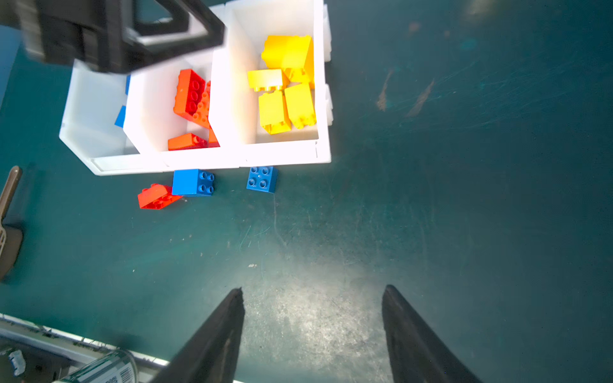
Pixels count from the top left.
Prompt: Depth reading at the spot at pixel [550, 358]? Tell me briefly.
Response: Maybe 0.203 metres.

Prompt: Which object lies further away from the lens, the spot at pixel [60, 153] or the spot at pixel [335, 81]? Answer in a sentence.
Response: The spot at pixel [60, 153] is further away.

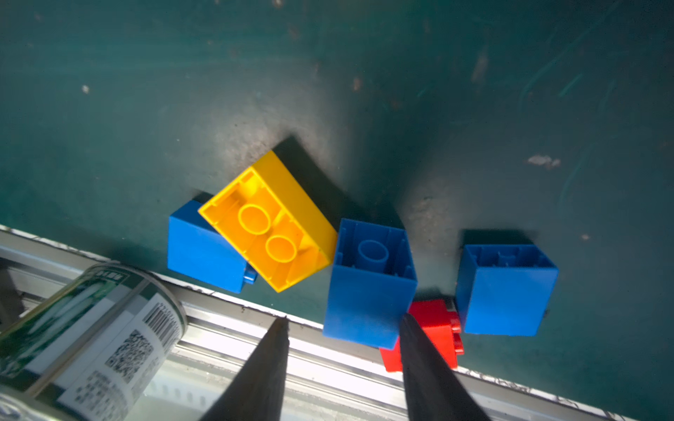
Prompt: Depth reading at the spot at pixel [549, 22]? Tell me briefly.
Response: Maybe 0.077 metres.

